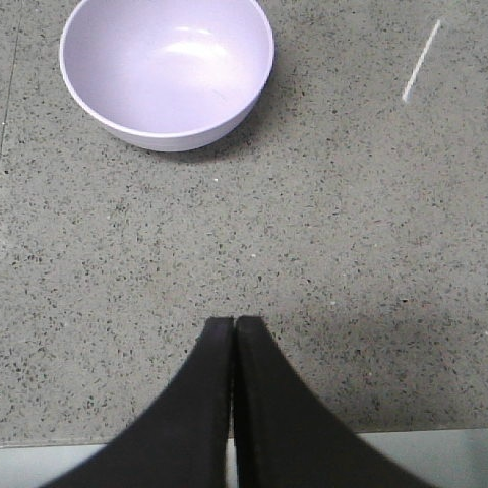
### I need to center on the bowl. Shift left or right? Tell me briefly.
Left, no doubt.

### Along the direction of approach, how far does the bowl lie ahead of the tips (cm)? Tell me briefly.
It's 27.8cm.

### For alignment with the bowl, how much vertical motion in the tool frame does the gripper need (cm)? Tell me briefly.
Approximately 4.4cm up.

